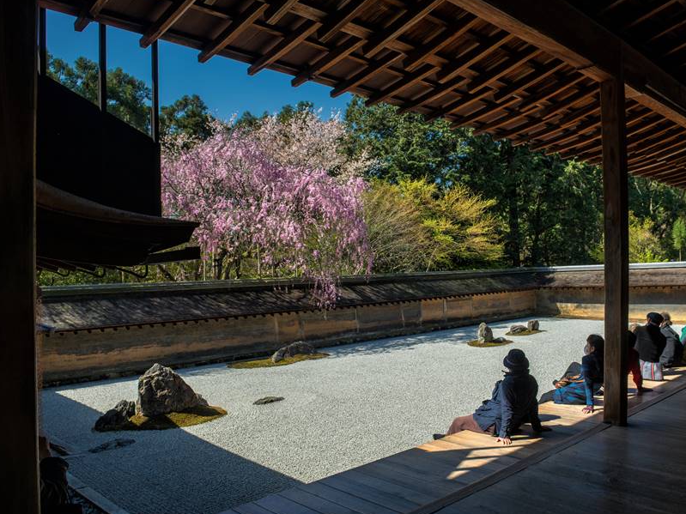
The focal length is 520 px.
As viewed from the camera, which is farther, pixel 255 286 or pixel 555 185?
pixel 555 185

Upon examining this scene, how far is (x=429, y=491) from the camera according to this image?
2942 mm

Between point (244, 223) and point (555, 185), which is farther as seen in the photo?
point (555, 185)

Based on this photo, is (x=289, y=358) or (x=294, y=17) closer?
(x=294, y=17)

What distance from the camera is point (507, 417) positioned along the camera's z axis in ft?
12.5

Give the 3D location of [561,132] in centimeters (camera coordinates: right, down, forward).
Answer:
(222, -126, 523)

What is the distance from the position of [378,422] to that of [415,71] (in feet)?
15.5

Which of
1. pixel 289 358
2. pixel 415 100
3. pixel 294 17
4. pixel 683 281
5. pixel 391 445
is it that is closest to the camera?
pixel 294 17

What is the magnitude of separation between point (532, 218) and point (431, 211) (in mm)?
7726

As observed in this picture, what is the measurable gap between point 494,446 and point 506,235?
21.5m

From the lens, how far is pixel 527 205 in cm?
2465

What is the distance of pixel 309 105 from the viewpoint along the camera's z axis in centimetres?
3049

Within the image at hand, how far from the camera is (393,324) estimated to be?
14726mm

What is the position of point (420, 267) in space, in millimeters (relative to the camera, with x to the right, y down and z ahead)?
(2936, 391, 19759)

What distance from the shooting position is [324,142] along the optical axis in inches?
673

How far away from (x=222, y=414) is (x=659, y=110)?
6333 millimetres

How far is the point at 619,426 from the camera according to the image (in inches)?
150

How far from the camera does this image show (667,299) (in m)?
16.1

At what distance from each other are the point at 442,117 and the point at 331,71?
51.8 inches

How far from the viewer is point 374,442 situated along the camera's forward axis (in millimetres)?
6086

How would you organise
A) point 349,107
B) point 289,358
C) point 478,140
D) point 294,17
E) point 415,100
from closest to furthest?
1. point 294,17
2. point 415,100
3. point 289,358
4. point 478,140
5. point 349,107

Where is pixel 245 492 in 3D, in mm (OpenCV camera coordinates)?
(-873, 2123, 4751)

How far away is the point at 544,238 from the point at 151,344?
67.2 ft
